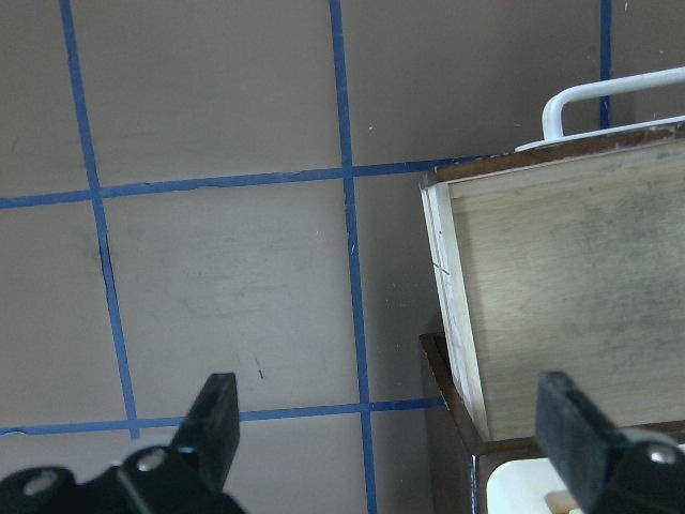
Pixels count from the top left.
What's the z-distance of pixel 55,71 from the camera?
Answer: Around 17.9 inches.
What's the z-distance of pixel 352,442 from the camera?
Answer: Around 20.3 inches.
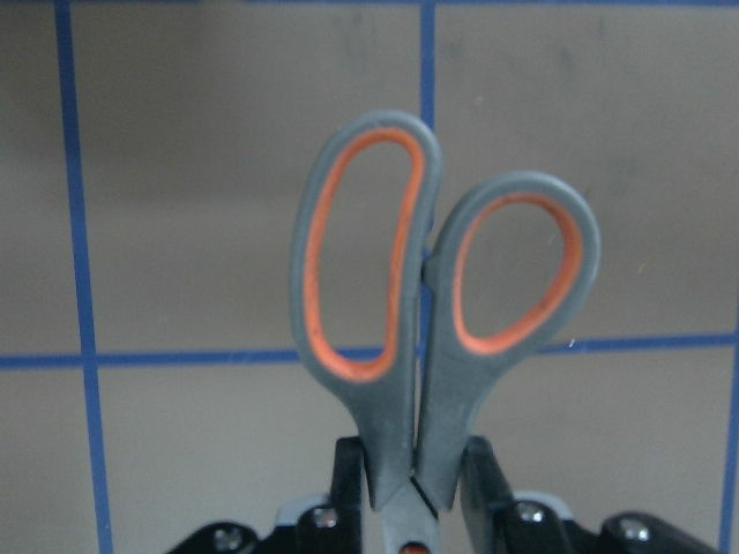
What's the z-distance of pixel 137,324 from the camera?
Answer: Around 14.7 inches.
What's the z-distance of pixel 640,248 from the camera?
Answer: Around 15.3 inches.
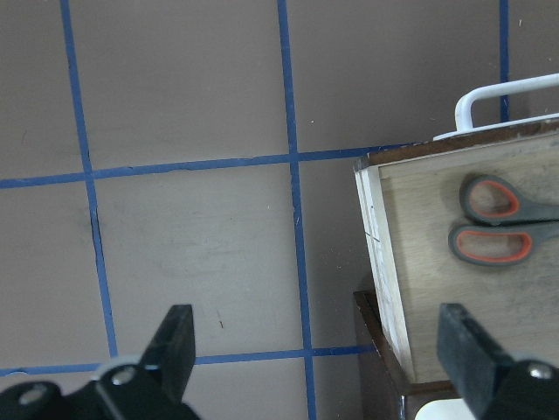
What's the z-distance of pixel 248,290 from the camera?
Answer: Around 19.3 inches.
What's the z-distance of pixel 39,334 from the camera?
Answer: Around 19.8 inches.
